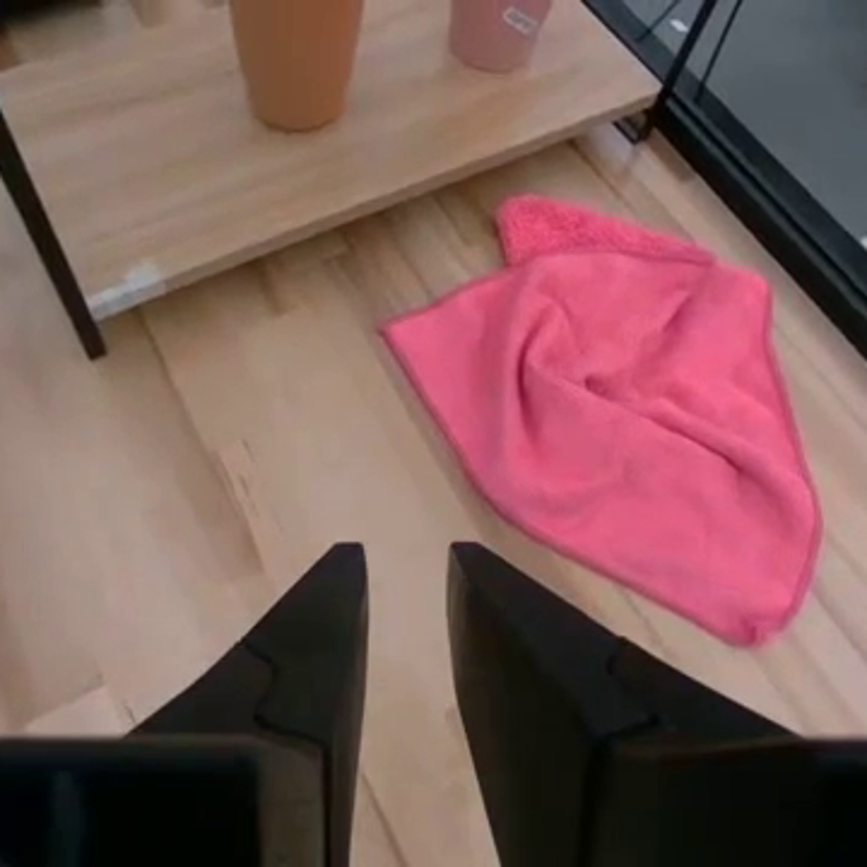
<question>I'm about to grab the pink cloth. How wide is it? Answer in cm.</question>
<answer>23.5 centimetres</answer>
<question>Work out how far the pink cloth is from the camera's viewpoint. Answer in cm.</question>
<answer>44.5 centimetres</answer>
